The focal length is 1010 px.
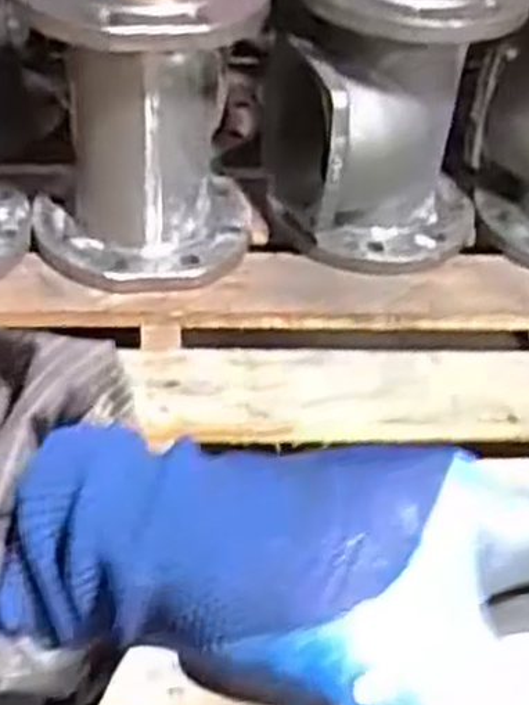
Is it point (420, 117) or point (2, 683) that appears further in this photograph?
point (420, 117)

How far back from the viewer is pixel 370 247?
100.8cm

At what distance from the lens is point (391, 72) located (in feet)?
3.00

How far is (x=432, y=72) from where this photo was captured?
35.82 inches

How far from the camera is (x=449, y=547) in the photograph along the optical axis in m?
0.23

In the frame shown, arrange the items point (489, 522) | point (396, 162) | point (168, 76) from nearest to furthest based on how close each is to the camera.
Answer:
1. point (489, 522)
2. point (168, 76)
3. point (396, 162)

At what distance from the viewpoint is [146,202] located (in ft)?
3.09

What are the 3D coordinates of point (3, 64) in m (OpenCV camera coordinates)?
(-0.263, -0.285, 1.067)

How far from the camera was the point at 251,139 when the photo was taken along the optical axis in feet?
3.78

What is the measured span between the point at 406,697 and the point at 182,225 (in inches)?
31.60

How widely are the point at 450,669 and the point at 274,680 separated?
39 millimetres

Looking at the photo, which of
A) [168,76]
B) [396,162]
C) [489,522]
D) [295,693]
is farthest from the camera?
[396,162]

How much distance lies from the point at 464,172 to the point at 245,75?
31.6 centimetres

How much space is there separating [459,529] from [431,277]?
30.81 inches

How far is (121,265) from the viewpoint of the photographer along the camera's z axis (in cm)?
97.5

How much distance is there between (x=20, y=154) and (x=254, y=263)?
312 millimetres

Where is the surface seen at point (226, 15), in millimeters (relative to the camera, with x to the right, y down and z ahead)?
(-30, -260, 840)

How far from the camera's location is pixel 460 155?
1135mm

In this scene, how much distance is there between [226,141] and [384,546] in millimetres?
958

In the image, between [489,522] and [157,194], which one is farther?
[157,194]

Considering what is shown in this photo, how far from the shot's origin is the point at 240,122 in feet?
3.79

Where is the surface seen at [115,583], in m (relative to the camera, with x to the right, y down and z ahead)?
(-0.034, 0.053, 0.226)

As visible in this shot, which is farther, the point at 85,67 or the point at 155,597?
the point at 85,67
